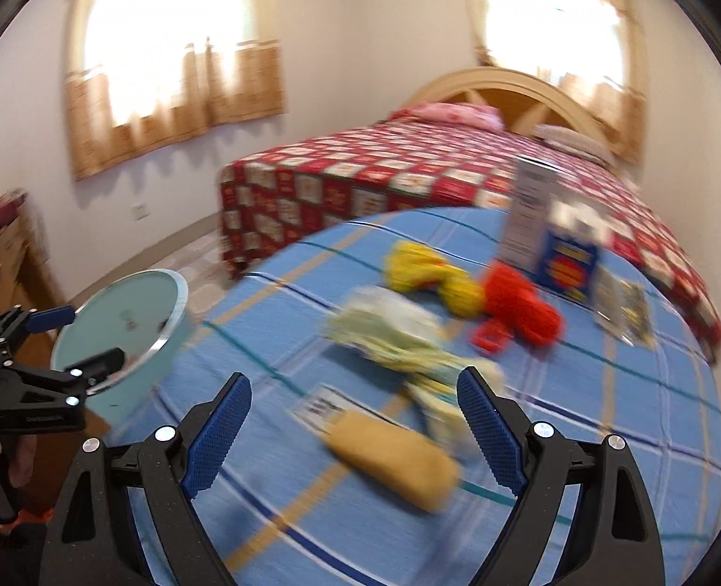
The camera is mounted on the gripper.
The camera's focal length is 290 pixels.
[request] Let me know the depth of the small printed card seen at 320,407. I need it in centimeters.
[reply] 18.0
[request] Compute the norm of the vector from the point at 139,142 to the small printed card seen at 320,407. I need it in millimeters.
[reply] 1690
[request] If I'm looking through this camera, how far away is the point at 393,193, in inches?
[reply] 24.6
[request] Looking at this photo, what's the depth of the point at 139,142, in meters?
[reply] 1.058
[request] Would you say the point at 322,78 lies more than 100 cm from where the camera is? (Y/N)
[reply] Y
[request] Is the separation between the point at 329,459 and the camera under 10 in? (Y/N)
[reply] Y
